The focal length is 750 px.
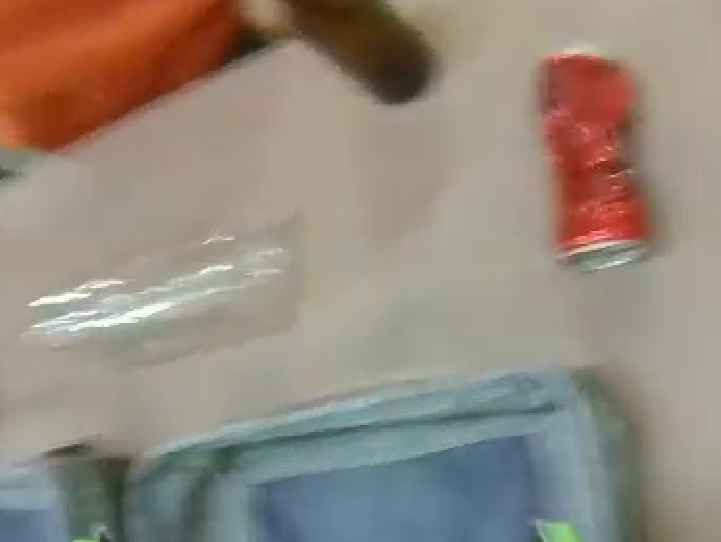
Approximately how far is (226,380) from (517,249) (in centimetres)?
23.4

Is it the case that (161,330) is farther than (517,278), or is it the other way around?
(161,330)

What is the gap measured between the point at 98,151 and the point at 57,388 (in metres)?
0.228

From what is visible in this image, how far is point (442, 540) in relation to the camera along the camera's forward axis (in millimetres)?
426

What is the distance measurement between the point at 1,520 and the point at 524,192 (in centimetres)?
55.2

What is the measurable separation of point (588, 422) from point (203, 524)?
282 millimetres

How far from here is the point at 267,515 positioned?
0.487 m

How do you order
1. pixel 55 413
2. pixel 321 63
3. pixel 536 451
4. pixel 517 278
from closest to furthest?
1. pixel 536 451
2. pixel 517 278
3. pixel 321 63
4. pixel 55 413

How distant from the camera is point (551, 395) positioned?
35.9 centimetres

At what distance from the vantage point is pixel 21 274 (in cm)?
70.3

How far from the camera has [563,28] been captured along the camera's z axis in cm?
47.4

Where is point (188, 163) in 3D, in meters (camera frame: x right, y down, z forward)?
(-0.142, -0.091, 0.615)

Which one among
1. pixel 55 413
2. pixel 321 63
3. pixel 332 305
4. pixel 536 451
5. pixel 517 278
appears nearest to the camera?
pixel 536 451

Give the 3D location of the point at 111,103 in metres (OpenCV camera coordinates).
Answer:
(-0.240, -0.168, 0.698)

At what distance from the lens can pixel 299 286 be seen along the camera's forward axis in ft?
1.743

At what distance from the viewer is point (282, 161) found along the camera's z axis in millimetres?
565

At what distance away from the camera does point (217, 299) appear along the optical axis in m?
0.565

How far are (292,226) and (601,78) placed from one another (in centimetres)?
24.3

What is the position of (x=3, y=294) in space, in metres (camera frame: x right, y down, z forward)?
(-0.365, 0.019, 0.713)

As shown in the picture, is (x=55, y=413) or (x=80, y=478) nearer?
(x=80, y=478)

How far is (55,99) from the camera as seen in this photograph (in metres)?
0.660

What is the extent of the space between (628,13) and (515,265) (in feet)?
0.602

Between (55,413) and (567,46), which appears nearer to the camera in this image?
(567,46)
